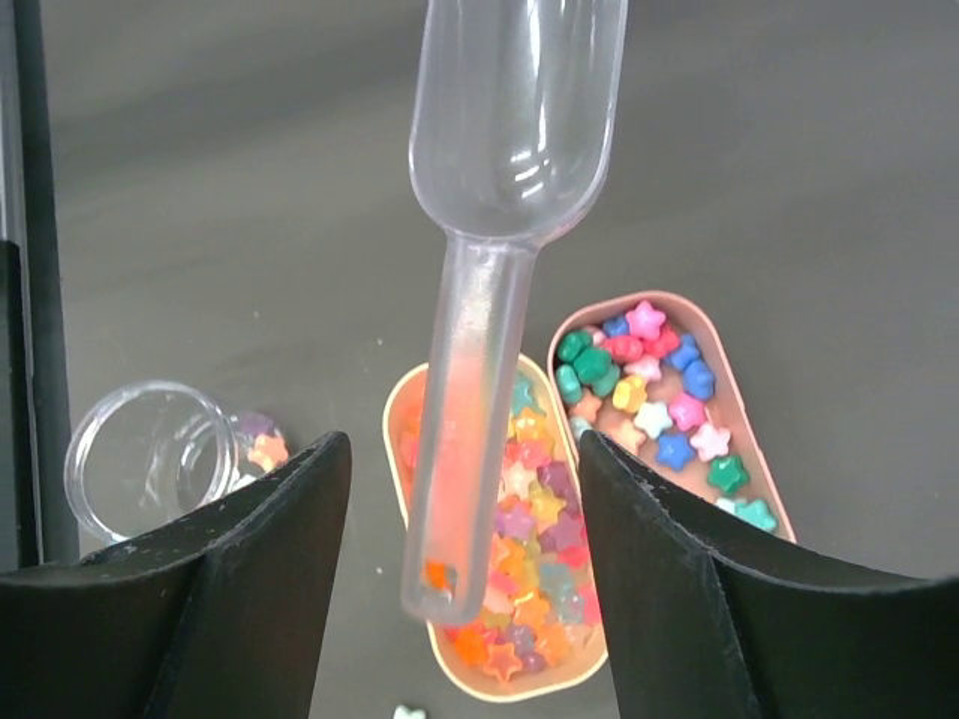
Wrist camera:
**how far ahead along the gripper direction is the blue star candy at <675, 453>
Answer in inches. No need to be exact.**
4in

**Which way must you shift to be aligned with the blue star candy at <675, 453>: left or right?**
right

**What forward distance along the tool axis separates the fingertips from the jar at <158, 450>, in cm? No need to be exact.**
13cm

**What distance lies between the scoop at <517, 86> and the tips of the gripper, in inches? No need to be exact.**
4in

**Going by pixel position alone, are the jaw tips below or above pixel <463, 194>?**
below

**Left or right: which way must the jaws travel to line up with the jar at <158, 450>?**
left

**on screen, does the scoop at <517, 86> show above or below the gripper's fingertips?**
above

